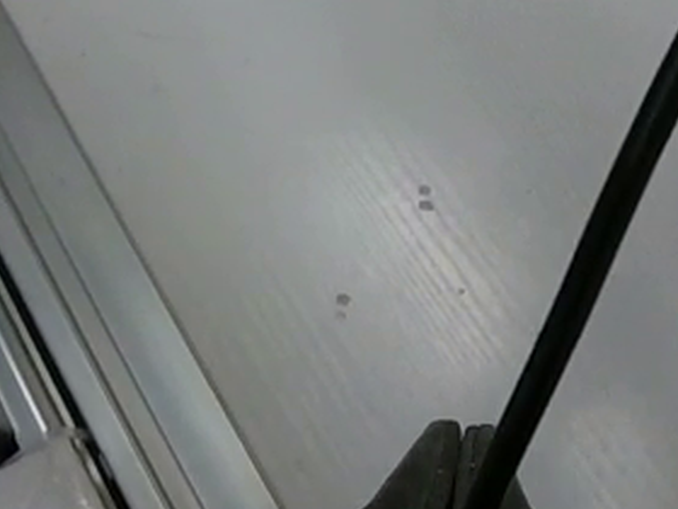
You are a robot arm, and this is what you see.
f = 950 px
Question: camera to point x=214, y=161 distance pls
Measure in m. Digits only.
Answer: 0.314

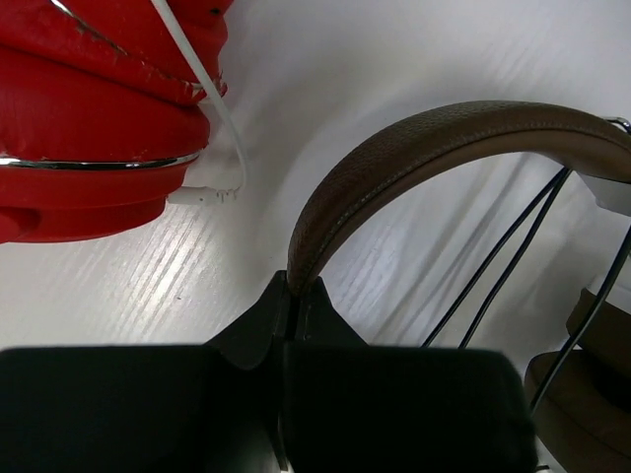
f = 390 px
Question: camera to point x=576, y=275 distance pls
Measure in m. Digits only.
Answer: 0.207

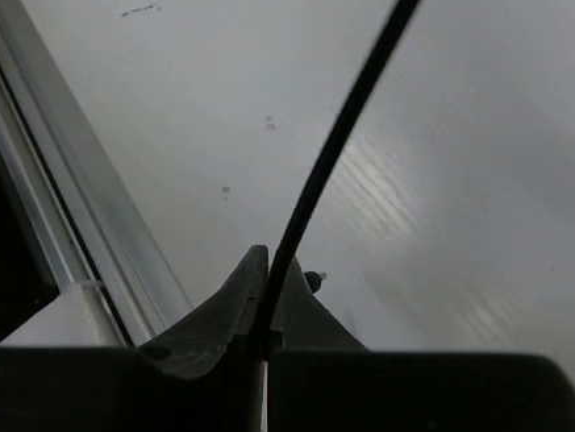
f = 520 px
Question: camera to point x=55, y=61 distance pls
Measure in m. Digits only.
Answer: 0.324

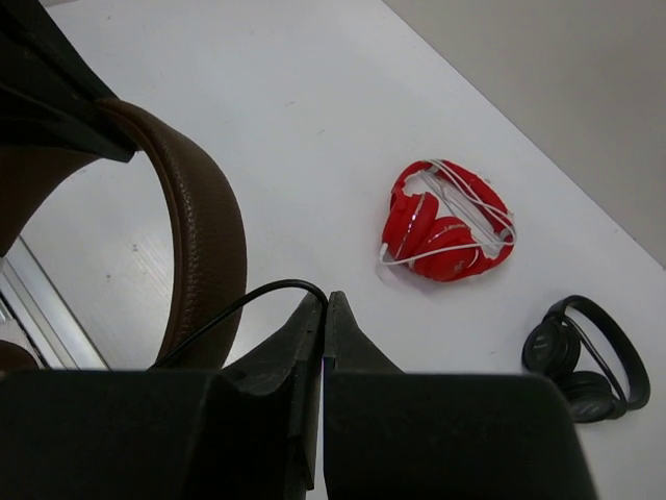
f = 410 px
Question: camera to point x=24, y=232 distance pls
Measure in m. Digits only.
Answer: 0.426

